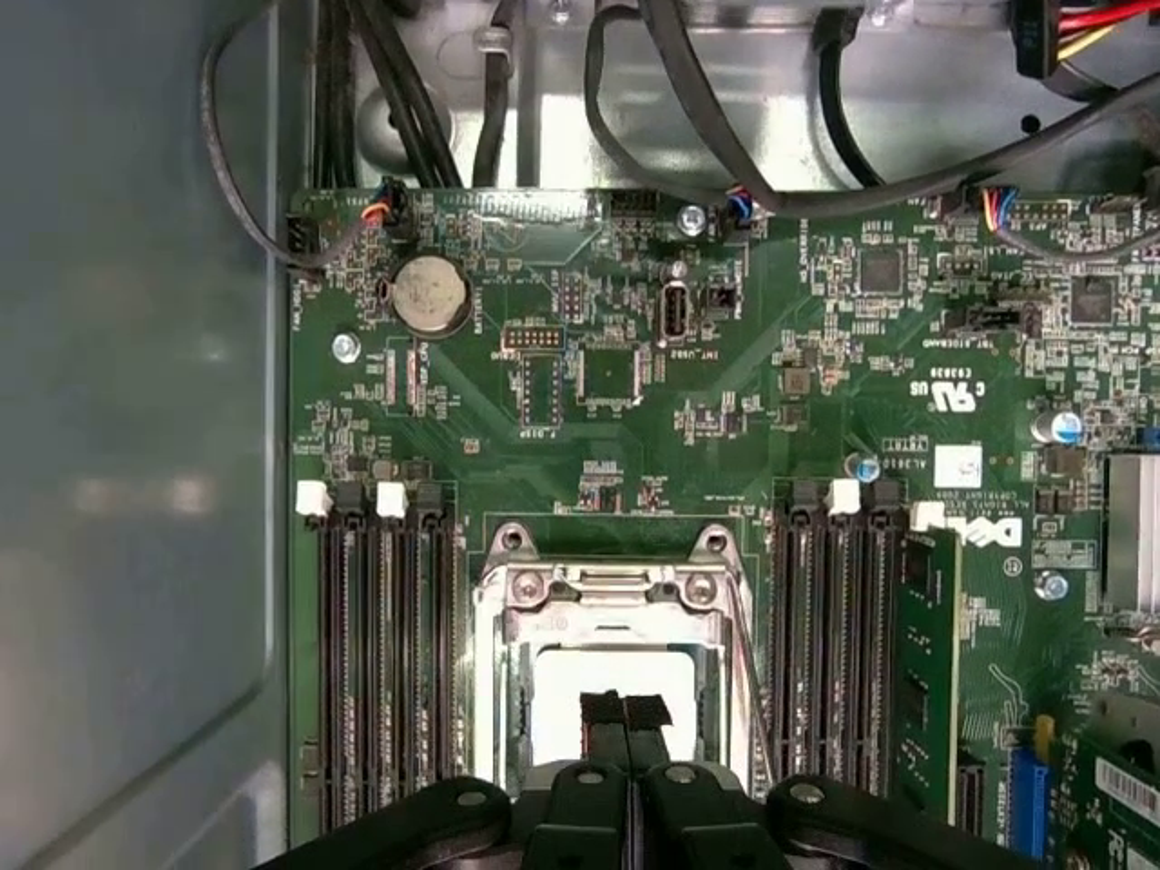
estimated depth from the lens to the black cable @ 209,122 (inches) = 6.1
